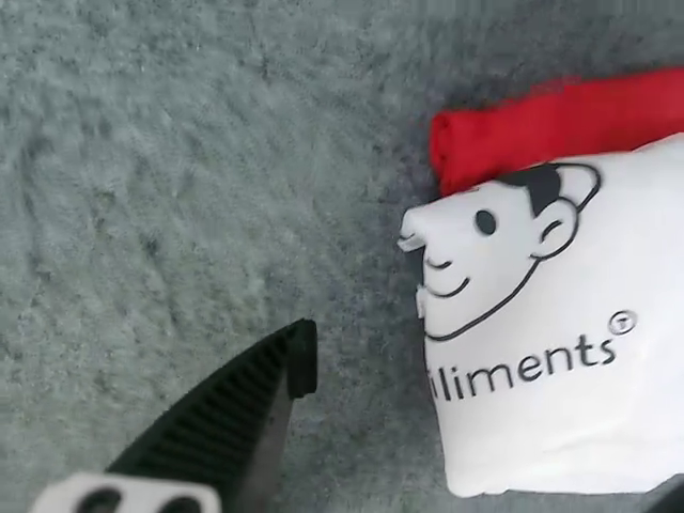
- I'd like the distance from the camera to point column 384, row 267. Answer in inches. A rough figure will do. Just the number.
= 10
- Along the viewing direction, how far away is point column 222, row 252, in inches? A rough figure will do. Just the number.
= 10
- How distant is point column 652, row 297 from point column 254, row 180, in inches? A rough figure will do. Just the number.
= 7
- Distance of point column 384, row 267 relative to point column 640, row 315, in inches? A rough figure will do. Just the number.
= 5
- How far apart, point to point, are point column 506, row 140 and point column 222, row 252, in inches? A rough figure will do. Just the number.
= 6
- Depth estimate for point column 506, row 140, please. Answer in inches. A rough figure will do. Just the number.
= 8
